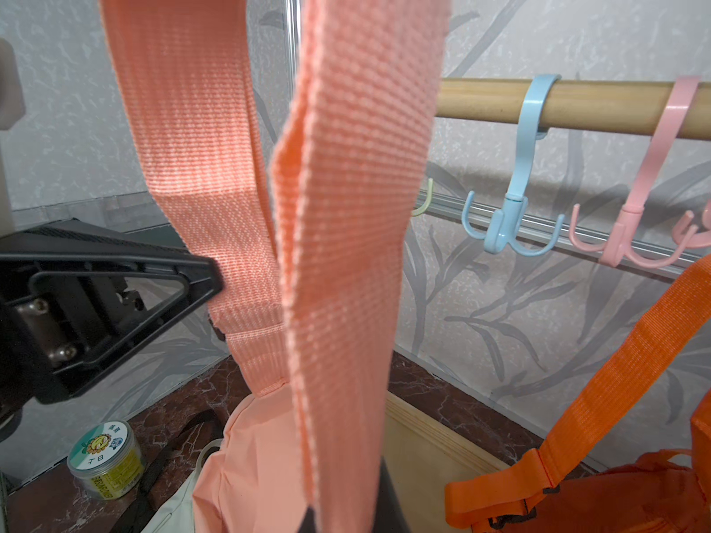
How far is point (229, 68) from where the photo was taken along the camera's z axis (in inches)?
3.94

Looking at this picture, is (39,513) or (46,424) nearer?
(39,513)

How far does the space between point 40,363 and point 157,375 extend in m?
0.690

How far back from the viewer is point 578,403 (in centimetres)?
30.9

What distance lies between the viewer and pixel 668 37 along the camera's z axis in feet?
1.216

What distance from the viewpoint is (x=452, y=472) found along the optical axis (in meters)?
0.538

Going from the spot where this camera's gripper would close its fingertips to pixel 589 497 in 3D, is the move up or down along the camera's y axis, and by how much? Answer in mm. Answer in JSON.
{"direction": "down", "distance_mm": 249}

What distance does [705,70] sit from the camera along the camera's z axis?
36.2 centimetres

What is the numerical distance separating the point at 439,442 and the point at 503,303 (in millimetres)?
281

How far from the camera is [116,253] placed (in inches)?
4.78

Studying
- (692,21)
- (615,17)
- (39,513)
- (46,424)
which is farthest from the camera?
(46,424)

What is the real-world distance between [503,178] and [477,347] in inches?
13.75

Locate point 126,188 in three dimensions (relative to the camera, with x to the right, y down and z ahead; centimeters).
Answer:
(-41.7, -13.1, 53.7)

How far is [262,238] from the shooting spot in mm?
134

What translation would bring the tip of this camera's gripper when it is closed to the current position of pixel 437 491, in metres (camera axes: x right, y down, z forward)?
(0.141, 0.308, 0.417)

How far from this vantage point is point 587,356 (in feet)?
1.792

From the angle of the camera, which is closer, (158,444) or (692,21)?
(692,21)

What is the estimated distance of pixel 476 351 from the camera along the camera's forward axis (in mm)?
684

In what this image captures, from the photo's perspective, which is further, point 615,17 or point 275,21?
point 275,21

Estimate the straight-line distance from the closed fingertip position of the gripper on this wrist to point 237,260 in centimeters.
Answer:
8.7

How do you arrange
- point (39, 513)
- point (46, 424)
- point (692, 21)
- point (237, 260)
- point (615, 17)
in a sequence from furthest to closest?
point (46, 424)
point (39, 513)
point (615, 17)
point (692, 21)
point (237, 260)

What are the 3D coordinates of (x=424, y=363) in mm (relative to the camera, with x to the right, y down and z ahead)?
(177, 233, 775)

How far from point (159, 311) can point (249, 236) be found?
0.051 m

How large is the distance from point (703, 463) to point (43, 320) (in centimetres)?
51.6

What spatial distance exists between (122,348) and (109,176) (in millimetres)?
533

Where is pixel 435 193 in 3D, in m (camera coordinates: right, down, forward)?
(0.163, -0.140, 0.618)

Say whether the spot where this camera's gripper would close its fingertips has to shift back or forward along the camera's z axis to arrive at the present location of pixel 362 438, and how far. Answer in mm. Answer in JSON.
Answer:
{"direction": "back", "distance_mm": 40}
